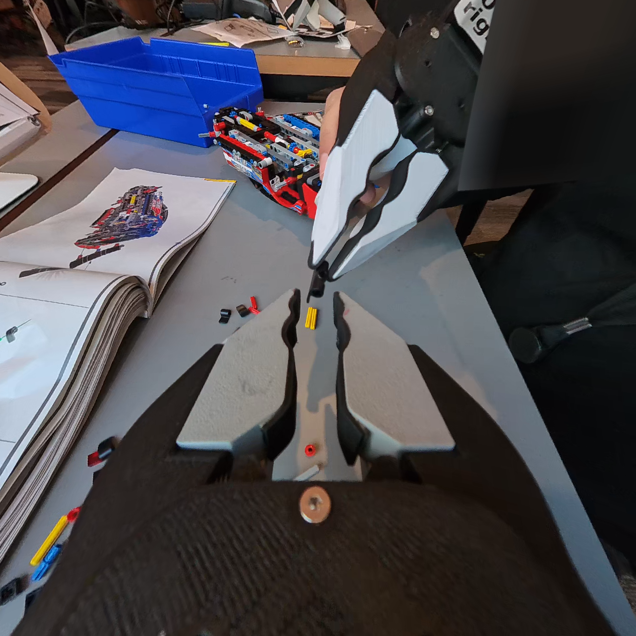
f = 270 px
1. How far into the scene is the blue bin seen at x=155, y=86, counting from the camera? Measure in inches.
16.7
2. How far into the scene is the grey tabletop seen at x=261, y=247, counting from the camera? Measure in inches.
12.8
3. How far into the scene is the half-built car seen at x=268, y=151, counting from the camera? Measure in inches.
13.2
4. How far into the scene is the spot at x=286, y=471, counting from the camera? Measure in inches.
7.3
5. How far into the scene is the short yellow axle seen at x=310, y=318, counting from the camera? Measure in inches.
10.2
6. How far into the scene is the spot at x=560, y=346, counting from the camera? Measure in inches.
8.4
